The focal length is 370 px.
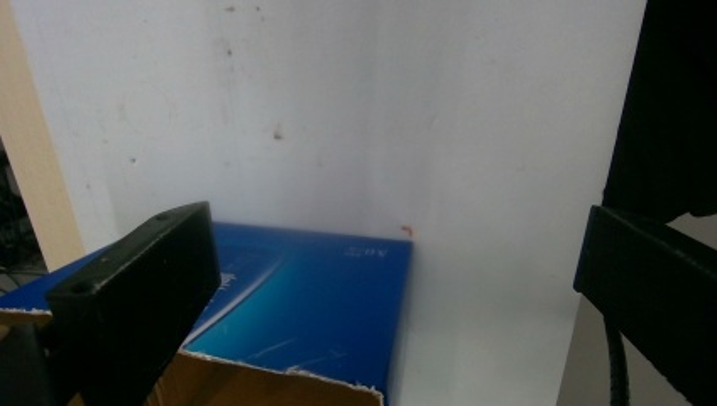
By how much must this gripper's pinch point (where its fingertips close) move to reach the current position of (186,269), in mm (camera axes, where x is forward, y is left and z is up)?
(-32, 48, -7)

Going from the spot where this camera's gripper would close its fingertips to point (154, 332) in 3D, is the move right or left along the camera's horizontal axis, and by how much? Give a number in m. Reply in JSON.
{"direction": "left", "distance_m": 0.050}

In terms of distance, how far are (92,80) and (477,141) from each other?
1.127 feet

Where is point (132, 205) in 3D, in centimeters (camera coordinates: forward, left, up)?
(36.9, 22.9, -0.2)

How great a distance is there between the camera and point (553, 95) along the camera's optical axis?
257mm

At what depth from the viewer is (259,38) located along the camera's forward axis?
28.7cm

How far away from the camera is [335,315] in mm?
219

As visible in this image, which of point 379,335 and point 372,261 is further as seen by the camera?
point 372,261

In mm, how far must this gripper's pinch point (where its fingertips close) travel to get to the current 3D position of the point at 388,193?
195

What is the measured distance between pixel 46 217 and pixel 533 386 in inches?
21.45

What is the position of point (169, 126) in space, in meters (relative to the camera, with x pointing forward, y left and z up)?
(0.330, 0.171, 0.070)

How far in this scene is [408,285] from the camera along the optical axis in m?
0.332

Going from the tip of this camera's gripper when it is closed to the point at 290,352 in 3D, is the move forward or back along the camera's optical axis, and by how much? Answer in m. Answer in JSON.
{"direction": "forward", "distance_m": 0.076}

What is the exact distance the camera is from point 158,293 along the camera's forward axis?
0.236 feet

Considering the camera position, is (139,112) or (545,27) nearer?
(545,27)

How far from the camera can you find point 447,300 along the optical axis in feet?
1.080

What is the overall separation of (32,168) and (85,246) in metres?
0.099

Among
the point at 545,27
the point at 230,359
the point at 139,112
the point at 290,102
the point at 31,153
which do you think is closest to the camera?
the point at 230,359

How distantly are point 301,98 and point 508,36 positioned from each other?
158 millimetres

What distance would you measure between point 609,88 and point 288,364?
268 mm

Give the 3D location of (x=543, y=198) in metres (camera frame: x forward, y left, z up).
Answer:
(0.282, -0.142, 0.004)

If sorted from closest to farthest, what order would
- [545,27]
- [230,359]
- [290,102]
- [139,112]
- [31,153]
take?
[230,359]
[545,27]
[290,102]
[139,112]
[31,153]

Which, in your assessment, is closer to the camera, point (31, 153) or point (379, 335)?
point (379, 335)

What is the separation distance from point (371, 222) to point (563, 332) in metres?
0.192

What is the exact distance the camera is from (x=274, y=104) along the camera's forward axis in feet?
0.991

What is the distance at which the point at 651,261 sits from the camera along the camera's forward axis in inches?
2.79

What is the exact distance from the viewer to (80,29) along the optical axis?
31.7cm
